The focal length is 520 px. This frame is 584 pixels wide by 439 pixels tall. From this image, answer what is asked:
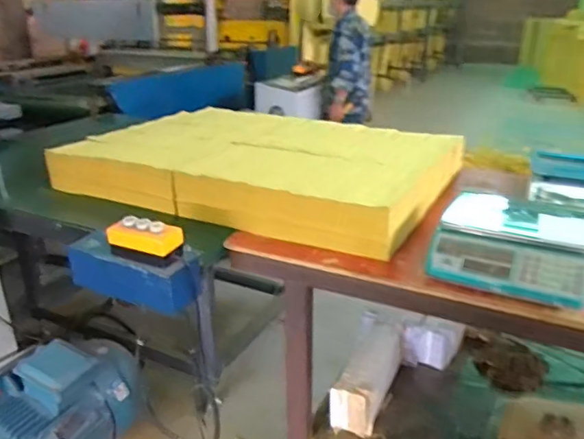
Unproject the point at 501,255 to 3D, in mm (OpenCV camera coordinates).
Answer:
(406, 70, 1014)

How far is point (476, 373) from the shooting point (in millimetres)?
1602

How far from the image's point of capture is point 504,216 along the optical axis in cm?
109.9

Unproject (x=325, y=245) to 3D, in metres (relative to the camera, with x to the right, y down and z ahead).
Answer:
(0.079, 0.062, 1.220)

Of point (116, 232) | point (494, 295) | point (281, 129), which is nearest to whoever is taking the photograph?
point (494, 295)

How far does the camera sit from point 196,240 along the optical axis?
1.372 metres

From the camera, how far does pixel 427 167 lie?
1411 millimetres

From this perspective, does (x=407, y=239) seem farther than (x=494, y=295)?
Yes

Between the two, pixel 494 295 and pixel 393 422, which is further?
pixel 393 422

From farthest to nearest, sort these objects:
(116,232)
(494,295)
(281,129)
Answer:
(281,129) → (116,232) → (494,295)

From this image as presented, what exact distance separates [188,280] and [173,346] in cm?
77.0

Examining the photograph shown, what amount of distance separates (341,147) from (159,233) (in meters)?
0.685

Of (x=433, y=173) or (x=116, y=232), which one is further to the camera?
(x=433, y=173)

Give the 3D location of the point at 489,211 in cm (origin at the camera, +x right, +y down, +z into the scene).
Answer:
(42.6, -1.7, 112.7)

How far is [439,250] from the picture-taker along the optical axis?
1055mm

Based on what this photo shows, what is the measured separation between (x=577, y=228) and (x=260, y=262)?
0.680 meters

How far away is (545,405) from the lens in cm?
125.7

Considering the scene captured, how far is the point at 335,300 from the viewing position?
1.790m

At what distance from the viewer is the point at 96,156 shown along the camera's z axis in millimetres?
1445

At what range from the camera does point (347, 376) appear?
1456 mm

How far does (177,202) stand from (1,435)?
74.1cm

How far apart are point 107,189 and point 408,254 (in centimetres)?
83.4

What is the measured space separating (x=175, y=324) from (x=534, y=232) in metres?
1.196
